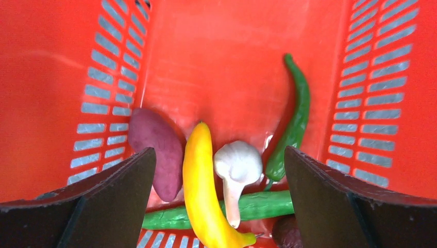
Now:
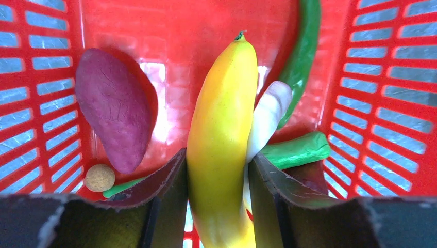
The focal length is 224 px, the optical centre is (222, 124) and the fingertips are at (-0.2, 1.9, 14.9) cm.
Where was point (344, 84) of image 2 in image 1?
[330, 150]
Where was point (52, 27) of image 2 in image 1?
[127, 89]
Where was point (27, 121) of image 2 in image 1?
[97, 147]
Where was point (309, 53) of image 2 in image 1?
[302, 125]
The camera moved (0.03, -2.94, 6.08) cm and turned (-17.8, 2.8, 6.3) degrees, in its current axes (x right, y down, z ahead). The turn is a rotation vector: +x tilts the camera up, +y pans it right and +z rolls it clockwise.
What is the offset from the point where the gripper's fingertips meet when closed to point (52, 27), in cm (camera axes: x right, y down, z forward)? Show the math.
Match in image 1: (127, 89)
Lens distortion: small
Without the rotation = (127, 89) rotated by (17.8, -2.8, -6.3) degrees = (96, 23)
Parallax in x = 96 - 52 = 44 px
Pixels from centre = 96 - 222 = -126 px
Depth = (focal length * move right - pixels from centre * move ahead) / parallax = (224 * 0.03 - (-126) * 6.08) / 44 = (6.72 - (-766.08)) / 44 = 772.8 / 44 = 17.6 cm
Right of the camera: about -13.5 cm
Down from the camera: about -7.7 cm
From the fingertips = (right, down, depth) - fingertips = (-13.5, -7.7, 17.6) - (-0.2, 1.9, 14.9) = (-13.3, -9.6, 2.7) cm
Between the fingers? no
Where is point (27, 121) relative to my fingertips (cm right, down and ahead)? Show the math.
Match in image 1: (97, 147)
Lens distortion: small
Without the rotation = (97, 147) rotated by (17.8, -2.8, -6.3) degrees = (81, 91)
Parallax in x = 81 - 27 = 54 px
Pixels from centre = 81 - 222 = -141 px
Depth = (focal length * move right - pixels from centre * move ahead) / parallax = (224 * 0.03 - (-141) * 6.08) / 54 = (6.72 - (-857.28)) / 54 = 864 / 54 = 16.0 cm
Right of the camera: about -14.2 cm
Down from the camera: about -0.2 cm
From the fingertips = (right, down, depth) - fingertips = (-14.2, -0.2, 16.0) - (-0.2, 1.9, 14.9) = (-14.0, -2.1, 1.1) cm
Between the fingers? no
